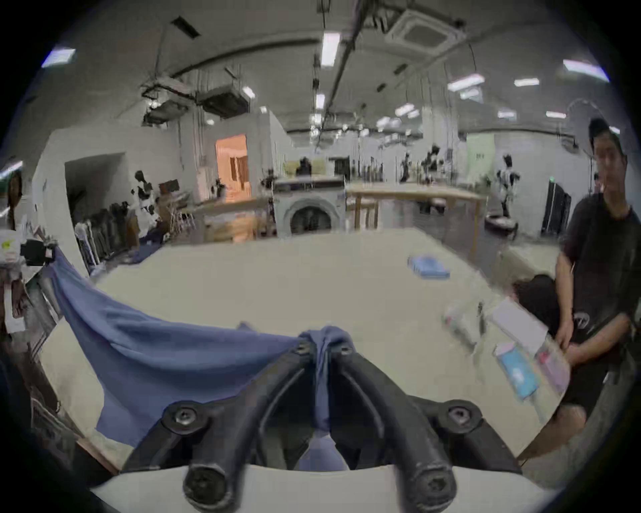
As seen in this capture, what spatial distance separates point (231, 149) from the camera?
5253 mm

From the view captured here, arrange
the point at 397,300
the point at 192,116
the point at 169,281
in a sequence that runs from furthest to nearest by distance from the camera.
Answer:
1. the point at 192,116
2. the point at 169,281
3. the point at 397,300

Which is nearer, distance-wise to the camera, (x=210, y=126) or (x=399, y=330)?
(x=399, y=330)

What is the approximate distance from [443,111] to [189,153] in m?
8.334

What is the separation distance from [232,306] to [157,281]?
482 millimetres

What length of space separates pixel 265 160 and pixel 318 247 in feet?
19.323

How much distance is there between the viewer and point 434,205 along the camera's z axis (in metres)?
3.617

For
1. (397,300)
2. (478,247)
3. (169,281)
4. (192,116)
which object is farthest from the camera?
(192,116)

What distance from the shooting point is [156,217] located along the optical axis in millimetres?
2818

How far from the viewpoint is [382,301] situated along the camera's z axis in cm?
51.7

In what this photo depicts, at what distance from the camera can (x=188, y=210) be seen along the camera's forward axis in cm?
145.5

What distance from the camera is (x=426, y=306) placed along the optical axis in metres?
0.475

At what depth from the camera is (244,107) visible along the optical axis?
4424 millimetres

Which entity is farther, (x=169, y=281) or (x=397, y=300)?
(x=169, y=281)

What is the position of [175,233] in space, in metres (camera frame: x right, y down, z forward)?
(-3.314, -0.534, 3.488)

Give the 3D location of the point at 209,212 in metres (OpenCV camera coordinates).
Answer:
(-1.029, -0.408, 1.534)

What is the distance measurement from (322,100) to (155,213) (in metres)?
6.280

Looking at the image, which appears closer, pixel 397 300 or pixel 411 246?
pixel 397 300

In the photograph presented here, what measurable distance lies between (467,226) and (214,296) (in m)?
4.188

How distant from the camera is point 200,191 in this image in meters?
5.094

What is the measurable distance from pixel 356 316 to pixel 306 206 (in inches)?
47.29

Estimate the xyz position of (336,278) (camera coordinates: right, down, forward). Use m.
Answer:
(0.053, 0.074, 0.645)

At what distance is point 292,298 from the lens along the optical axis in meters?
0.551
